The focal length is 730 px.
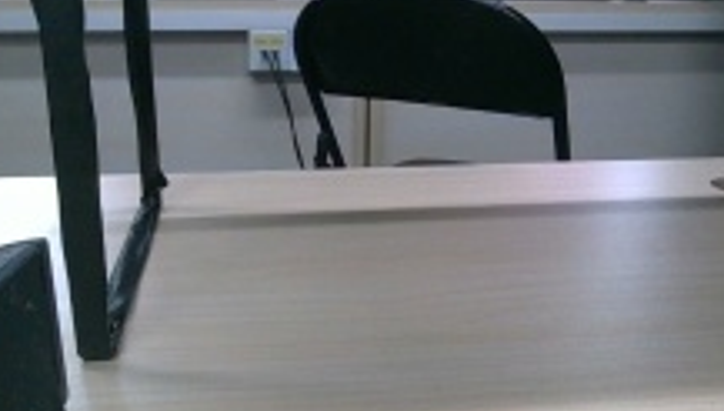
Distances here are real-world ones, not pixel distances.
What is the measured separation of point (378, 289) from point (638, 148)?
1554 mm

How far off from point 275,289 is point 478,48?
0.74 meters

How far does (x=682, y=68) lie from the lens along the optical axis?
5.656 feet

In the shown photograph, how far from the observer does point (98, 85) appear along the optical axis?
1495 mm

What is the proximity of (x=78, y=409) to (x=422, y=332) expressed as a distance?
146 millimetres

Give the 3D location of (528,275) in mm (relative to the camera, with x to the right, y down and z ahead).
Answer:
(87, 37, 383)

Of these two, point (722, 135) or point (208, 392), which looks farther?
point (722, 135)

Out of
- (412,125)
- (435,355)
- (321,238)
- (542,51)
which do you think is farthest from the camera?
(412,125)

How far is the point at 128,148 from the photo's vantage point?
154.4 centimetres

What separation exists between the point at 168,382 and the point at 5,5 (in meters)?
1.37

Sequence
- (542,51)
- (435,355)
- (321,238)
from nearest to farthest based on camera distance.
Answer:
1. (435,355)
2. (321,238)
3. (542,51)

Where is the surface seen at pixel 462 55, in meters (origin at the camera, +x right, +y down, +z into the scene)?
(0.143, -0.216, 1.053)

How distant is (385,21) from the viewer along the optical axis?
1077mm

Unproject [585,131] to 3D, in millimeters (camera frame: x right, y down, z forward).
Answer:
(524, -172, 1727)

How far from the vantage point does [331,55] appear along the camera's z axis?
117.5cm

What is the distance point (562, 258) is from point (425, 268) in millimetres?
78

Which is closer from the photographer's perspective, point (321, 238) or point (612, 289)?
point (612, 289)

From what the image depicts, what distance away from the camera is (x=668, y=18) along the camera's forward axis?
5.455ft

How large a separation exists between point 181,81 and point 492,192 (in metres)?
1.14

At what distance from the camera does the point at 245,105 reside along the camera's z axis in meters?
1.56

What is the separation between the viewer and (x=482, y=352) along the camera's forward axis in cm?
30.9

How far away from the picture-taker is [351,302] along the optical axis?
351mm

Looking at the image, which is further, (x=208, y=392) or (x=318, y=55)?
(x=318, y=55)
